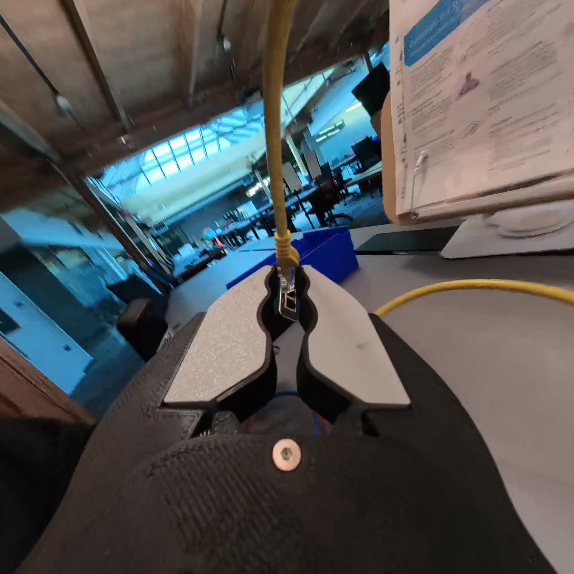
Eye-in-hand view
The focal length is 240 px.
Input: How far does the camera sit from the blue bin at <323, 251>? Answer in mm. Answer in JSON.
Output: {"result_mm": 516}
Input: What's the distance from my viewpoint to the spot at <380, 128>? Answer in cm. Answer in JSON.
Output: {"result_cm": 182.9}
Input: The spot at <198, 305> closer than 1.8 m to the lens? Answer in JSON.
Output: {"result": true}
